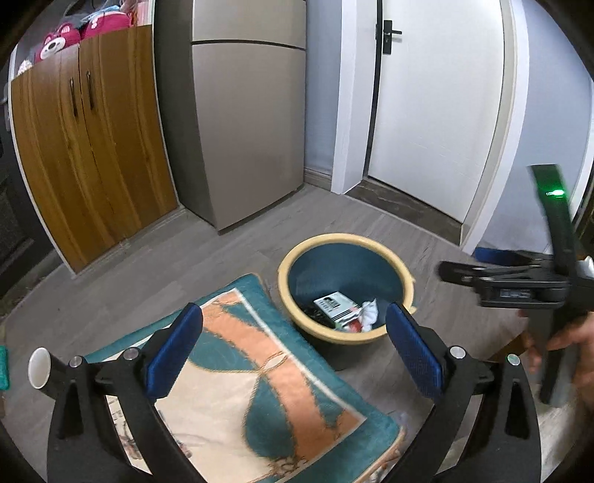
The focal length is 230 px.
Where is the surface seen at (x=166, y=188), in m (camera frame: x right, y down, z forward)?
(-0.553, -0.239, 0.854)

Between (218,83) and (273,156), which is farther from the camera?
(273,156)

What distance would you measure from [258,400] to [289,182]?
0.99 meters

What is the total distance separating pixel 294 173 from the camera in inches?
43.74

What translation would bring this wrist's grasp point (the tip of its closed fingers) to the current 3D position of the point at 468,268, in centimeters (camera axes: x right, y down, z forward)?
(14.0, -1.5, 1.3)

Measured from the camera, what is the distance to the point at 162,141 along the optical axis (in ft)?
2.43

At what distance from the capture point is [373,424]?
9.04 inches

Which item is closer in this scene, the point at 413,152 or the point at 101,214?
the point at 101,214

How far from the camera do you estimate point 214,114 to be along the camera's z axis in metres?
0.64

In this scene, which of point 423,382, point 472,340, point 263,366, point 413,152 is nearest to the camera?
point 423,382

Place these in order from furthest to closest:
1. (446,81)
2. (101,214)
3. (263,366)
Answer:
(446,81)
(101,214)
(263,366)

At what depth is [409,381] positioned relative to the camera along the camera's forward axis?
47.1 centimetres

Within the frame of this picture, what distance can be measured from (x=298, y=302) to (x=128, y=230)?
77.1 centimetres

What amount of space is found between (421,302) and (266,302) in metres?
0.55

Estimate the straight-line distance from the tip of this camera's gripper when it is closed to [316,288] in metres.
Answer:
0.44

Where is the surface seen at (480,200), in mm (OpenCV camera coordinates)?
(862, -201, 786)

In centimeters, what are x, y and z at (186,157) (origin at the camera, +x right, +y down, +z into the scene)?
(-41.2, -33.0, 76.3)

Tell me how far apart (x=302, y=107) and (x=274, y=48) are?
0.34 metres

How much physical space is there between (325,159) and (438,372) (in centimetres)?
119.7

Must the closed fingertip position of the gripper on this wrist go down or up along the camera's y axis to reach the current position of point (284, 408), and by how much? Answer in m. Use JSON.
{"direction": "down", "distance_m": 0.198}

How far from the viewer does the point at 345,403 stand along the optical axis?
0.854 ft

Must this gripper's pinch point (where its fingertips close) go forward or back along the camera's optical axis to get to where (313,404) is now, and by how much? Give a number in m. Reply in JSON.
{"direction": "forward", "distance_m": 0.133}

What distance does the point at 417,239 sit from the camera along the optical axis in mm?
919

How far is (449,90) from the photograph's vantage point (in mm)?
741

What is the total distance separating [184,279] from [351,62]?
1.13m

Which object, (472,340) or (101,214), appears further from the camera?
(101,214)

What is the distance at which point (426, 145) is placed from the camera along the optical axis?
3.306 ft
